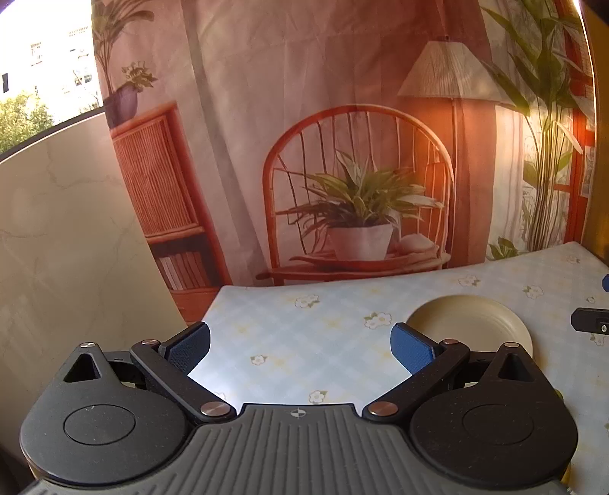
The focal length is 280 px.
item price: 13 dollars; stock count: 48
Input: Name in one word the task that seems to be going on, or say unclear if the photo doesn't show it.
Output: unclear
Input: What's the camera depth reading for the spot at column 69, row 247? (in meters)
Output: It's about 0.602 m away.
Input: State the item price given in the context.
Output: The item price is 13 dollars.
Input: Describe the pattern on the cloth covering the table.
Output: pale checks with flowers
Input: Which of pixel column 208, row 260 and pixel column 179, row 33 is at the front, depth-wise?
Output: Pixel column 179, row 33, I think.
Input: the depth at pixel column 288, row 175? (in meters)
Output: Roughly 0.510 m from the viewpoint.
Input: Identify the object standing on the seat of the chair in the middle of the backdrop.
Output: a potted plant
